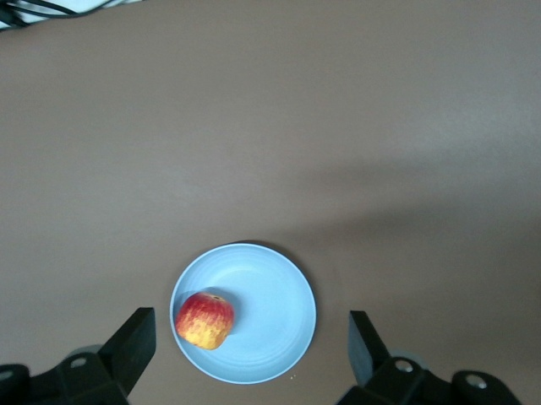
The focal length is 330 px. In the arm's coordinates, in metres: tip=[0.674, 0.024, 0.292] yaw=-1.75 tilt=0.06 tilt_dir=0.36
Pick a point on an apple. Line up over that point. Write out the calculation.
Apple: pixel (204, 321)
Spot straight below the gripper: (273, 242)
Gap right in the picture: about -0.084 m
Gap up in the picture: about -0.086 m
Picture right, in the arm's axes = (cos(yaw), sin(yaw)) = (cos(-1.75), sin(-1.75)) = (-0.178, -0.984)
Picture up, in the arm's axes = (-sin(yaw), cos(yaw)) = (0.984, -0.178)
Move = gap right * picture right + gap up * picture up = -0.084 * (-0.178, -0.984) + (-0.086) * (0.984, -0.178) = (-0.070, 0.098) m
Target = tip + move = (0.674, 0.024) + (-0.070, 0.098) = (0.604, 0.122) m
Distance to move = sqrt((-0.070)^2 + 0.098^2) = 0.120 m
Lined up to begin with (within 0.02 m)? 0.120 >= 0.02, so no
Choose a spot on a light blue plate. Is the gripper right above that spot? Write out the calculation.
Light blue plate: pixel (269, 294)
Spot straight below the gripper: (273, 242)
Gap right in the picture: about -0.007 m
Gap up in the picture: about -0.073 m
Picture right, in the arm's axes = (cos(yaw), sin(yaw)) = (cos(-1.75), sin(-1.75)) = (-0.178, -0.984)
Picture up, in the arm's axes = (-sin(yaw), cos(yaw)) = (0.984, -0.178)
Move = gap right * picture right + gap up * picture up = -0.007 * (-0.178, -0.984) + (-0.073) * (0.984, -0.178) = (-0.071, 0.020) m
Target = tip + move = (0.674, 0.024) + (-0.071, 0.020) = (0.603, 0.044) m
Distance to move = sqrt((-0.071)^2 + 0.020^2) = 0.074 m
Lined up (within 0.02 m)? 0.074 >= 0.02, so no
